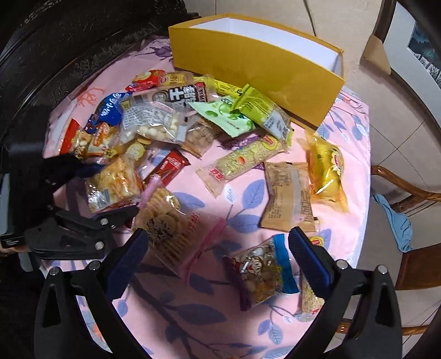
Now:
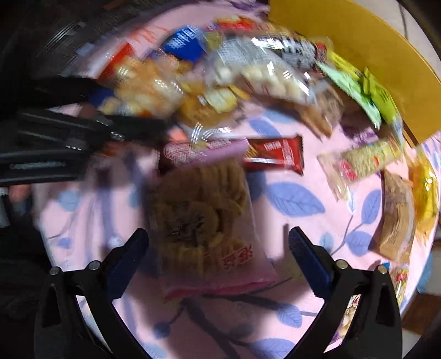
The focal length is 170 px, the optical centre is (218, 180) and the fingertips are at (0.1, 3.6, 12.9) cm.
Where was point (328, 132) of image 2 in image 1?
[199, 154]
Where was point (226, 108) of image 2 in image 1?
[140, 155]
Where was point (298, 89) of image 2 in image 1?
[168, 134]
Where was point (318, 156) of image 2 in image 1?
[197, 170]
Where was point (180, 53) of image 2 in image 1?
[108, 120]
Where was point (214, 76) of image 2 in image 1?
[123, 138]
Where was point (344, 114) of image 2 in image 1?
[218, 133]
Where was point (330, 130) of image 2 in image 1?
[200, 152]
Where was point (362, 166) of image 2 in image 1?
[227, 168]
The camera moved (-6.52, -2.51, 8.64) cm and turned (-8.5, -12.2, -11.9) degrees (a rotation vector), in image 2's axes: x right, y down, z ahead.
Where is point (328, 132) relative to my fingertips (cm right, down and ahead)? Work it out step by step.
In image 1: (199, 154)
Lens distortion: too large to triangulate
Depth by eye ≈ 12.2 cm
Right of the camera ≈ 9.6 cm
Down from the camera ≈ -4.2 cm
Offset = (right, down, depth) - fingertips = (9.6, -4.2, 12.2) - (0.1, 3.6, 12.9) = (9.5, -7.8, -0.7) cm
Between the fingers? no
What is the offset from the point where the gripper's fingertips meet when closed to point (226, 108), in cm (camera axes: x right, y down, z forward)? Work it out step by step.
In image 1: (140, 155)
Lens distortion: too large to triangulate
Depth by eye ≈ 12.2 cm
Right of the camera ≈ 0.6 cm
Down from the camera ≈ -5.6 cm
Offset = (right, down, depth) - fingertips = (0.6, -5.6, 12.2) - (0.1, 3.6, 12.9) = (0.5, -9.2, -0.7) cm
Between the fingers? no
